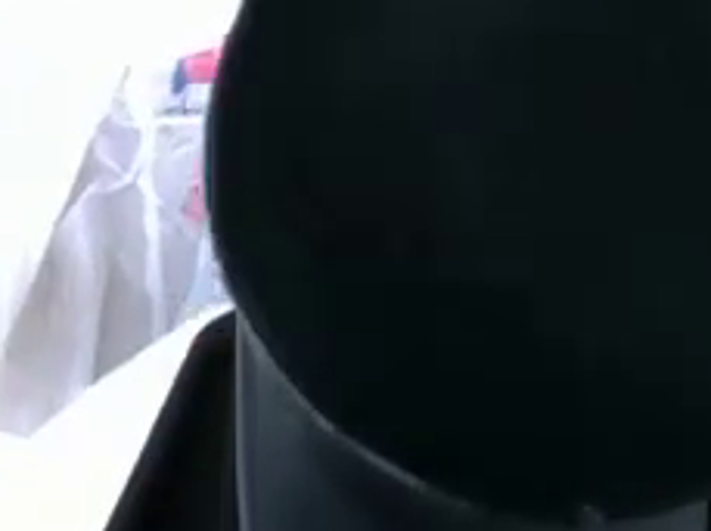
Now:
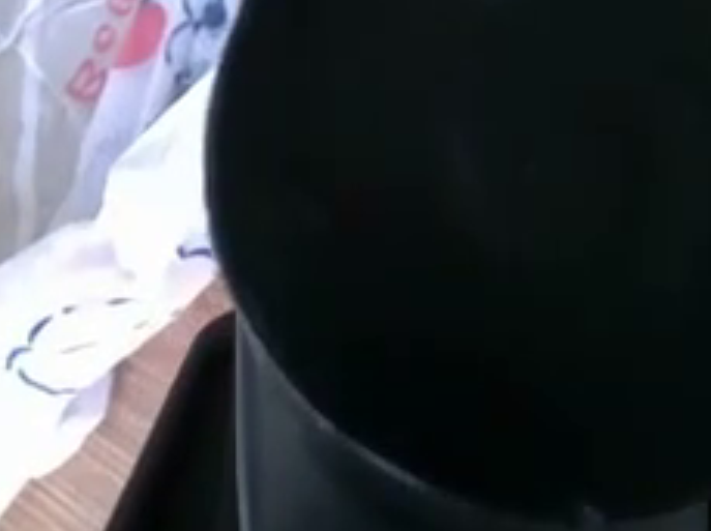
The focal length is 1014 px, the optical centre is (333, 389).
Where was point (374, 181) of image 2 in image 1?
on the gripper
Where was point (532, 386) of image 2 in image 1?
on the gripper
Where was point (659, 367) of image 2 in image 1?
on the gripper
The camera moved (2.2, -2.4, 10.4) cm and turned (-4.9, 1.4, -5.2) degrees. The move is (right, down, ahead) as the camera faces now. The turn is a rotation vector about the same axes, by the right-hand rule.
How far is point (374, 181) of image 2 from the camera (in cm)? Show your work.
Match in image 1: it moves with the camera, so can't triangulate
Depth ≈ 5.9 cm
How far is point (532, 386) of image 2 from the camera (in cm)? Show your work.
Match in image 1: it moves with the camera, so can't triangulate
Depth ≈ 5.9 cm
